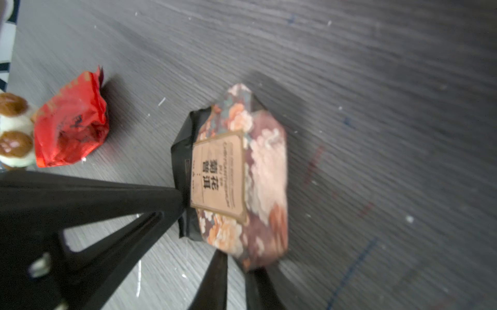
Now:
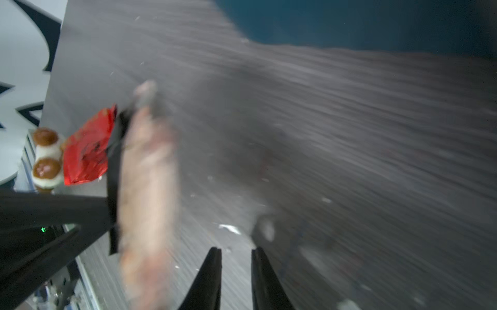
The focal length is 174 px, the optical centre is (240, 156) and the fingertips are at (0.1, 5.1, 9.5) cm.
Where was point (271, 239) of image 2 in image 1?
[320, 261]
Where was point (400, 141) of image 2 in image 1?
out of view
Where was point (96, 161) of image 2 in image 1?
[76, 139]
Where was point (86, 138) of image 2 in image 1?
[63, 109]
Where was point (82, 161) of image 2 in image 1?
[59, 138]
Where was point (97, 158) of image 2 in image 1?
[79, 136]
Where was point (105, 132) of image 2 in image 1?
[88, 103]
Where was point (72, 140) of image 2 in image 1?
[45, 111]
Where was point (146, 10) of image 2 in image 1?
out of view
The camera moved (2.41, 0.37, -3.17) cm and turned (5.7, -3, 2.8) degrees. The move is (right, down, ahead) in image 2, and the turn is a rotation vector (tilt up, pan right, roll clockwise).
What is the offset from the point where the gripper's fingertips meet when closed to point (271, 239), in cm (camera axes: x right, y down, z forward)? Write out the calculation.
Match in image 1: (320, 261)
Lens distortion: small
Corrected for the turn = (320, 261) rotated by (-5.7, 3, -2.8) degrees = (343, 285)
Shift in x = 343 - 271 = 72 px
Pixels from centre = 343 - 240 = 103 px
Depth = (focal length * move right - pixels from centre * move ahead) / shift = (174 * 2.41 - 103 * (-3.17)) / 72 = (419.34 - (-326.51)) / 72 = 745.85 / 72 = 10.4 cm
Right of the camera ≈ 1.9 cm
Down from the camera ≈ 4.7 cm
From the fingertips = (right, down, depth) - fingertips = (1.9, 4.7, 10.4) - (0.1, 5.1, 9.5) = (1.8, -0.4, 0.9) cm
Between the fingers? maybe
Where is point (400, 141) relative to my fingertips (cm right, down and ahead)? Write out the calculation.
Match in image 1: out of view, so can't triangulate
Estimated depth ≈ 7.9 cm
Right of the camera = (x - centre x) * depth / focal length = (400 - 240) * 7.9 / 174 = 7.3 cm
Down from the camera = (y - centre y) * depth / focal length = (141 - 156) * 7.9 / 174 = -0.7 cm
From the fingertips = (right, down, depth) - fingertips = (7.3, -0.7, 7.9) - (0.1, 5.1, 9.5) = (7.2, -5.8, -1.6) cm
Between the fingers? no
